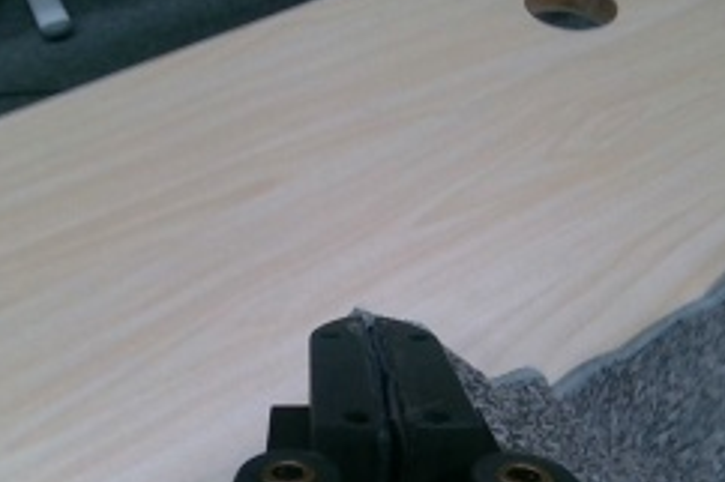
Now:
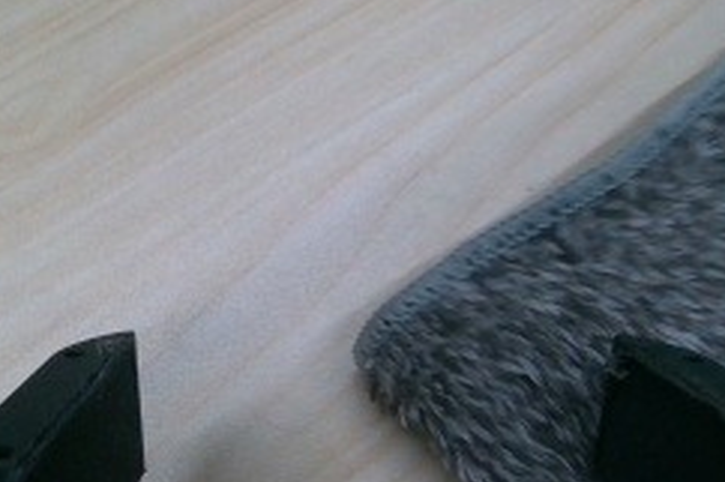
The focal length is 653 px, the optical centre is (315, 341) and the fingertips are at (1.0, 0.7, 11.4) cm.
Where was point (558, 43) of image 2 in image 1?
[571, 288]
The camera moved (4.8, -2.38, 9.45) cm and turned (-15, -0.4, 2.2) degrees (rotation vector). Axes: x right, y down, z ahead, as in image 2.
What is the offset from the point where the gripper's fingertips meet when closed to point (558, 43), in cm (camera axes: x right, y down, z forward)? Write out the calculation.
In image 1: (571, 288)
Lens distortion: small
Corrected for the turn = (571, 288) rotated by (15, 0.4, -2.2) degrees = (586, 97)
Disparity in y = 97 - 43 = 54 px
Pixels from centre = 97 - 341 = -244 px
Depth = (focal length * move down - pixels from centre * move ahead) / disparity = (653 * (-2.38) - (-244) * 9.45) / 54 = (-1554.14 - (-2305.8)) / 54 = 751.66 / 54 = 13.9 cm
Right of the camera = (x - centre x) * depth / focal length = (558 - 315) * 13.9 / 653 = 5.2 cm
Down from the camera = (y - centre y) * depth / focal length = (43 - 341) * 13.9 / 653 = -6.3 cm
From the fingertips = (right, down, depth) - fingertips = (5.2, -6.3, 13.9) - (1.0, 0.7, 11.4) = (4.2, -7.0, 2.5) cm
If I closed now, would that point be between the fingertips? no
